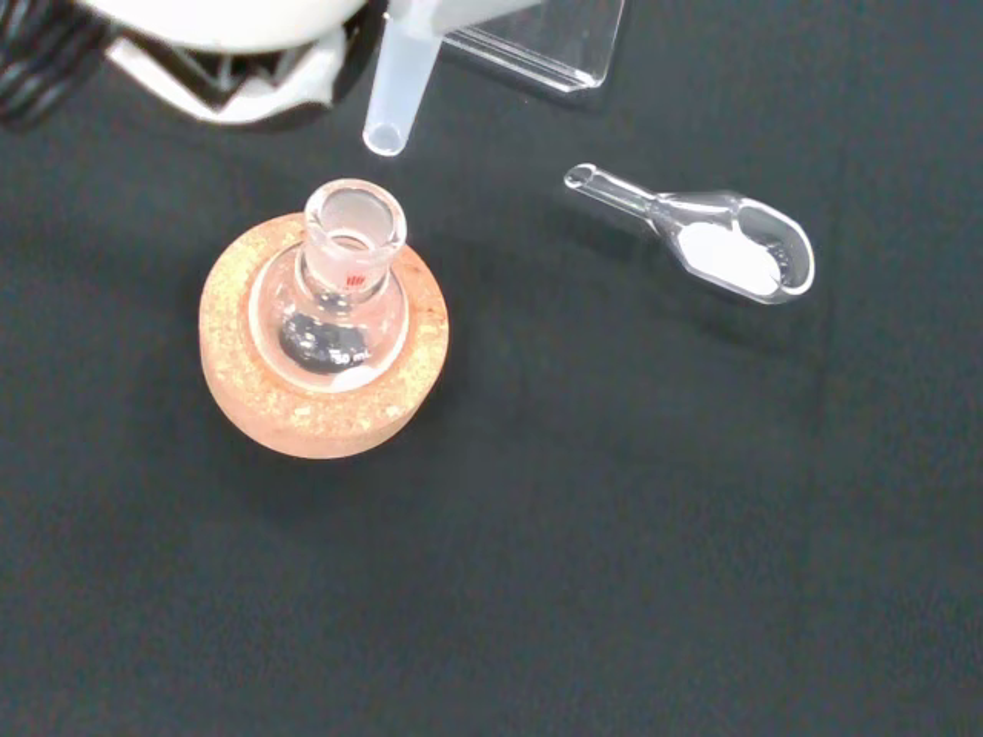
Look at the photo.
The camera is 31 cm above the table.
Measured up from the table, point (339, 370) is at 3 cm.
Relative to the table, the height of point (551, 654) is 0 cm.
